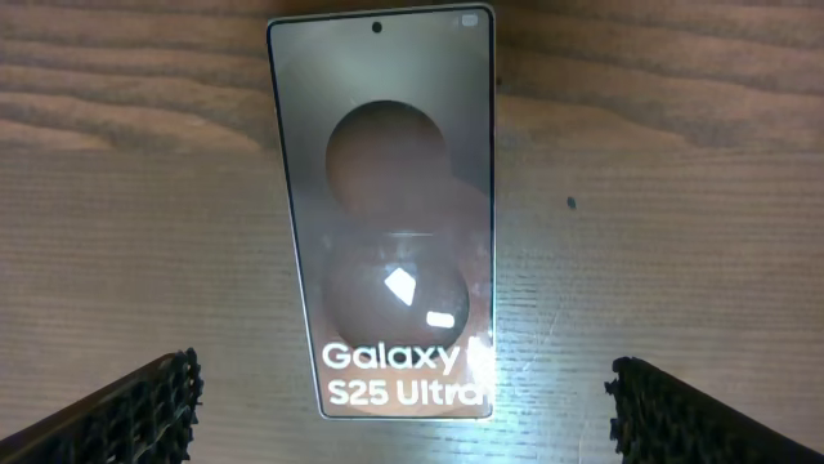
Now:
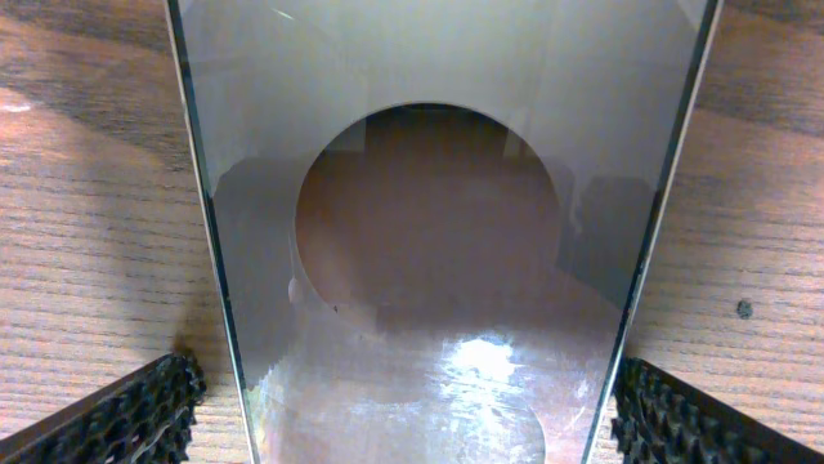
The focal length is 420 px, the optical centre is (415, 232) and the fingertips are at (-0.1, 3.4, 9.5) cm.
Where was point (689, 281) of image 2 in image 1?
[536, 189]
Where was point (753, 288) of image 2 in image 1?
[573, 190]
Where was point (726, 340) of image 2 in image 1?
[564, 225]
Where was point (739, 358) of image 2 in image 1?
[576, 236]
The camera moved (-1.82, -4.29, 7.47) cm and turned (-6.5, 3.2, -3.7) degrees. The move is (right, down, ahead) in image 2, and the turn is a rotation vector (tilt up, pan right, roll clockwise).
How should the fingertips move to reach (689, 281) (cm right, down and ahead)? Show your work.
In image 1: (536, 189)
Lens distortion: small
Corrected for the turn = (536, 189) rotated by (6.5, -3.2, 3.7) degrees = (517, 148)
Disparity in x = 517 − 689 = -172 px
Pixels from centre = 517 − 415 = 102 px
Depth = (focal length × move right − pixels from centre × move ahead) ÷ disparity = (420 × (-1.82) − 102 × 7.47) ÷ (-172) = (-764.4 − 761.94) ÷ (-172) = -1526.34 ÷ (-172) = 8.9 cm
Right of the camera = (x − centre x) × depth ÷ focal length = (689 − 415) × 8.9 ÷ 420 = 5.8 cm
Down from the camera = (y − centre y) × depth ÷ focal length = (281 − 232) × 8.9 ÷ 420 = 1.0 cm
From the fingertips = (right, down, depth) − fingertips = (5.8, 1.0, 8.9) − (-0.1, 3.4, 9.5) = (5.9, -2.4, -0.6) cm
If I closed now, would that point be between the fingertips? no
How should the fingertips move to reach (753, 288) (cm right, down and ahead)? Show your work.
In image 1: (573, 190)
Lens distortion: small
Corrected for the turn = (573, 190) rotated by (6.5, -3.2, 3.7) degrees = (553, 152)
Disparity in x = 553 − 753 = -200 px
Pixels from centre = 553 − 415 = 138 px
Depth = (focal length × move right − pixels from centre × move ahead) ÷ disparity = (420 × (-1.82) − 138 × 7.47) ÷ (-200) = (-764.4 − 1030.86) ÷ (-200) = -1795.26 ÷ (-200) = 9.0 cm
Right of the camera = (x − centre x) × depth ÷ focal length = (753 − 415) × 9.0 ÷ 420 = 7.2 cm
Down from the camera = (y − centre y) × depth ÷ focal length = (288 − 232) × 9.0 ÷ 420 = 1.2 cm
From the fingertips = (right, down, depth) − fingertips = (7.2, 1.2, 9.0) − (-0.1, 3.4, 9.5) = (7.3, -2.2, -0.5) cm
If I closed now, would that point be between the fingertips? no
